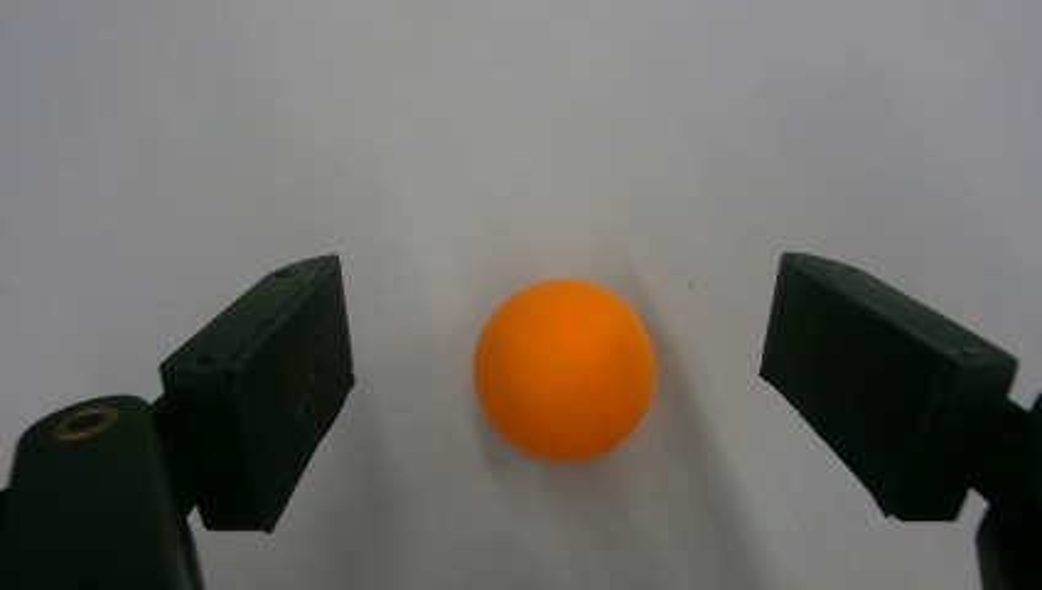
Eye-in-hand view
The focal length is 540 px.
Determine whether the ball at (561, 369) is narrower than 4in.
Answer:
Yes.
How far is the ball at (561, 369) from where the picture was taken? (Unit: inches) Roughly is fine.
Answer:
Approx. 4in.
